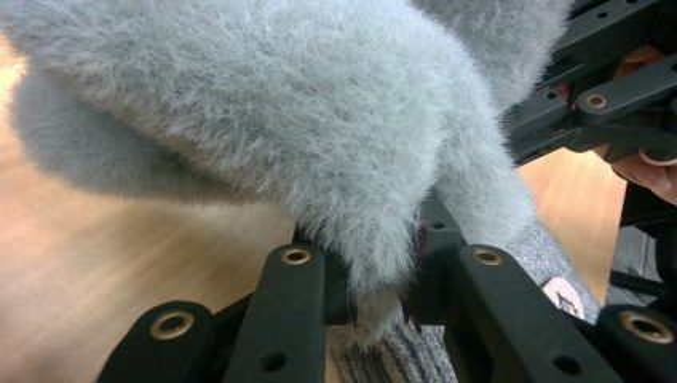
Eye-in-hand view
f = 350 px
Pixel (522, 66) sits 0.12 metres from the camera.
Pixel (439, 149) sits 0.09 metres from the camera.
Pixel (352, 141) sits 0.08 metres from the camera.
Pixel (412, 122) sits 0.09 metres from the camera.
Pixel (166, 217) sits 0.18 metres from the camera.
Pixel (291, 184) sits 0.08 metres from the camera.
